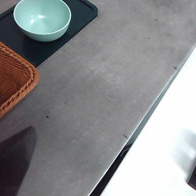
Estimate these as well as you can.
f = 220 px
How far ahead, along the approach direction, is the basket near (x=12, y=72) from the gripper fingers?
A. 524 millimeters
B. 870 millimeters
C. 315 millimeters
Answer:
C
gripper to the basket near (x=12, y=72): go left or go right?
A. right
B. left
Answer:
B
